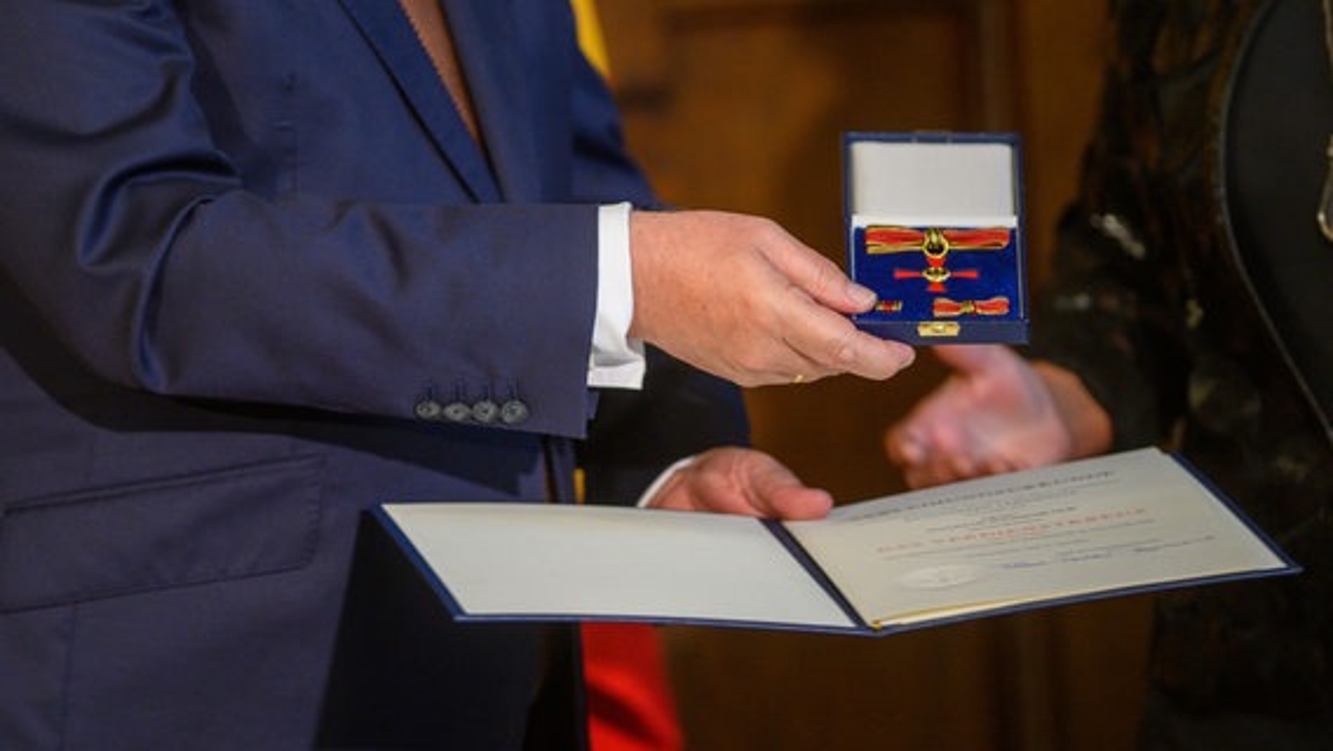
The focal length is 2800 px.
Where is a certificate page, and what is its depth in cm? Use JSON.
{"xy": [1031, 538], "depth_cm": 139.3}
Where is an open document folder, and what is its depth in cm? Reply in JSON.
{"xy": [843, 555], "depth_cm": 141.7}
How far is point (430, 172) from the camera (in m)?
1.469
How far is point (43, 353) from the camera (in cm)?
142.0
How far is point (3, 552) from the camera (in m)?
1.379
